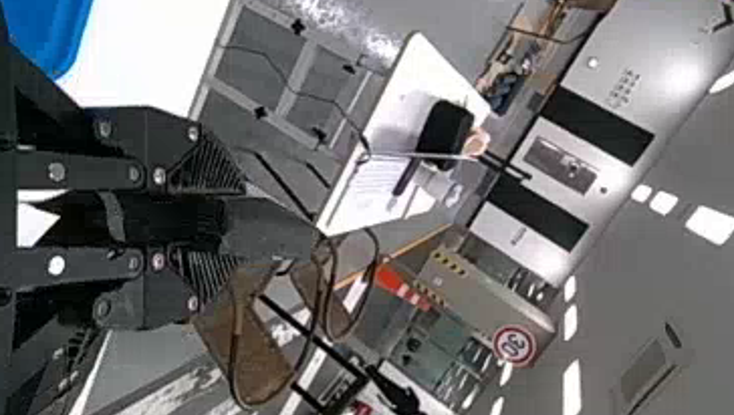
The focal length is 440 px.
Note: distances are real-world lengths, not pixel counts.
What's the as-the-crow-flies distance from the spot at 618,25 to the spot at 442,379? 8.48 metres
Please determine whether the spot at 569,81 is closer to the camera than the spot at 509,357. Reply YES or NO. NO
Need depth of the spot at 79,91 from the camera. 0.40 metres
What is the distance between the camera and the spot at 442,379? 10.16 metres
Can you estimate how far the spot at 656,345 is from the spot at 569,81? 6.58 metres
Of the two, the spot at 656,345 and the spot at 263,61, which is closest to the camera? the spot at 263,61
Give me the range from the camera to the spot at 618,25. 8.40 metres
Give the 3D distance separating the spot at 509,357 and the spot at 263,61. 4.18 metres
